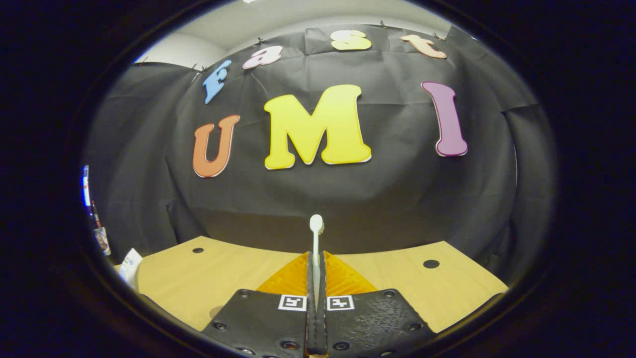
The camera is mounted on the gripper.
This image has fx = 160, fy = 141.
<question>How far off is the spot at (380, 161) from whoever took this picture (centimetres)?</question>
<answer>43.8 centimetres</answer>
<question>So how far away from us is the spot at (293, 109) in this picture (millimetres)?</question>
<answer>500 millimetres</answer>
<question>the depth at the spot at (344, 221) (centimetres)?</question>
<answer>47.9 centimetres</answer>
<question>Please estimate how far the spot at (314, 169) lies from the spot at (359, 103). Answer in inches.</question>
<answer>11.4 inches</answer>
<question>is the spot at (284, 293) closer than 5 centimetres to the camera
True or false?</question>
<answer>false</answer>
